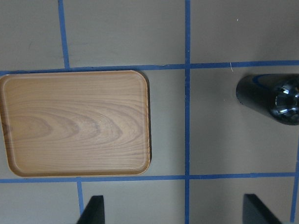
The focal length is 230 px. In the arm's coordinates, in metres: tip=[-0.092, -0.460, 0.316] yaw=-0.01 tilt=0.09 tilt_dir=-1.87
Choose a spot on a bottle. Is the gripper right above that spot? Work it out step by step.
Bottle: pixel (275, 98)
Going straight down, the gripper lands at: (164, 116)
Offset right in the picture: about 0.151 m
Offset up in the picture: about 0.054 m
Picture right, in the arm's axes = (cos(yaw), sin(yaw)) = (cos(-0.01), sin(-0.01)) = (1.000, -0.010)
Picture up, in the arm's axes = (-sin(yaw), cos(yaw)) = (0.010, 1.000)
Move = offset right * picture right + offset up * picture up = 0.151 * (1.000, -0.010) + 0.054 * (0.010, 1.000) = (0.152, 0.052) m
Goal = tip + move = (-0.092, -0.460) + (0.152, 0.052) = (0.060, -0.408) m
Distance to move = sqrt(0.152^2 + 0.052^2) = 0.161 m
Lined up (within 0.02 m)? 0.161 >= 0.02, so no
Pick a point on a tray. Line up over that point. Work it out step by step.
Tray: pixel (76, 122)
Going straight down, the gripper lands at: (164, 116)
Offset right in the picture: about -0.185 m
Offset up in the picture: about -0.011 m
Picture right, in the arm's axes = (cos(yaw), sin(yaw)) = (cos(-0.01), sin(-0.01)) = (1.000, -0.010)
Picture up, in the arm's axes = (-sin(yaw), cos(yaw)) = (0.010, 1.000)
Move = offset right * picture right + offset up * picture up = -0.185 * (1.000, -0.010) + (-0.011) * (0.010, 1.000) = (-0.185, -0.009) m
Goal = tip + move = (-0.092, -0.460) + (-0.185, -0.009) = (-0.277, -0.469) m
Distance to move = sqrt((-0.185)^2 + (-0.009)^2) = 0.185 m
Lined up already (within 0.02 m)? 0.185 >= 0.02, so no
